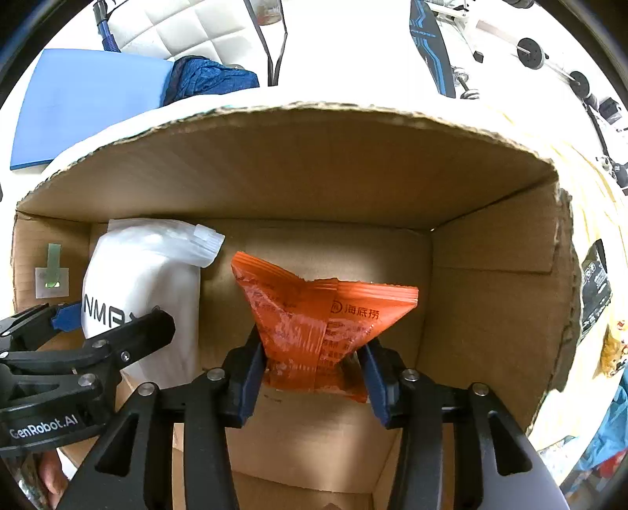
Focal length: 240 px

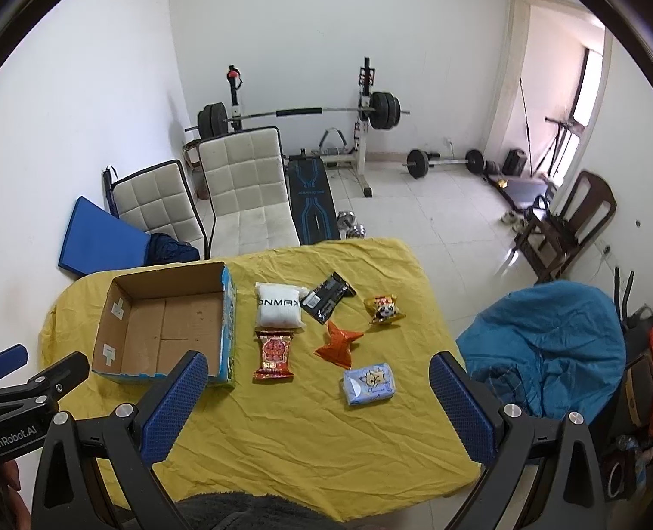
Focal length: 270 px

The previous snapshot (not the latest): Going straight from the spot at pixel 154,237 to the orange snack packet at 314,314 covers 110 mm.
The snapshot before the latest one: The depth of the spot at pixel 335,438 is 152 mm.
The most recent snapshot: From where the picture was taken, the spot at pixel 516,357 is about 687 mm away.
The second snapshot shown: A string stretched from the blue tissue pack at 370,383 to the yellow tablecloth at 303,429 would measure 161 mm.
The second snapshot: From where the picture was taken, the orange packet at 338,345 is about 523 mm away.
